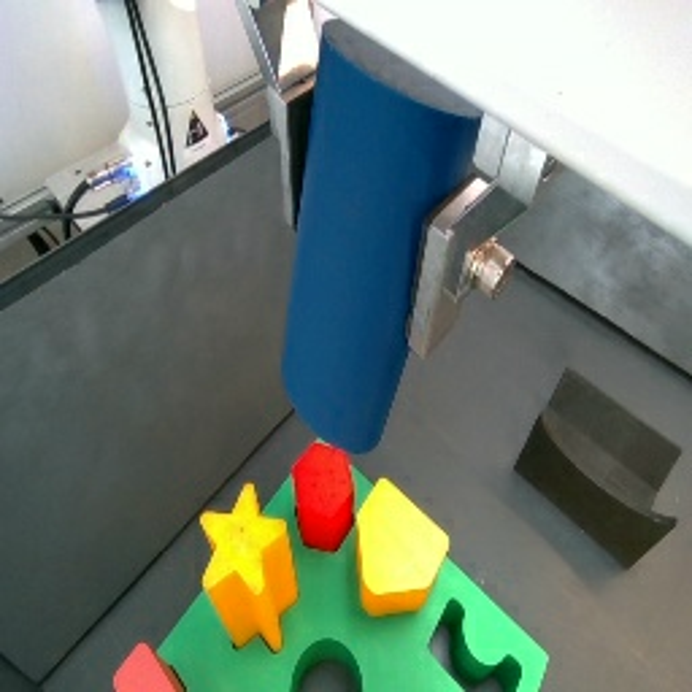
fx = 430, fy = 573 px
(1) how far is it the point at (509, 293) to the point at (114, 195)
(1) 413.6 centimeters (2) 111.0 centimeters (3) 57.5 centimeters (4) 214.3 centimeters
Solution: 3
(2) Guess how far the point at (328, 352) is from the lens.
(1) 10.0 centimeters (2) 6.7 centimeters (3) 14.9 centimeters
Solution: 3
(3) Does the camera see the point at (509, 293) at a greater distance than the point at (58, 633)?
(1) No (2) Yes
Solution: 2
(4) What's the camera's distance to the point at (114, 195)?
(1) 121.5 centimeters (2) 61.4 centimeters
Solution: 2
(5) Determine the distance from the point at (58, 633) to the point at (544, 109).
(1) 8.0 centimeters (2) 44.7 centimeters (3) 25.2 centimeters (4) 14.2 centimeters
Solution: 2
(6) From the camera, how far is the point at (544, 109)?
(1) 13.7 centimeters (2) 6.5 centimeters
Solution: 2
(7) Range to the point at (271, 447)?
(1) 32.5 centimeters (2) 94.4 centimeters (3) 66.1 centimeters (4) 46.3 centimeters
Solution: 4
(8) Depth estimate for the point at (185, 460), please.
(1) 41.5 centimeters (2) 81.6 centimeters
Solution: 1
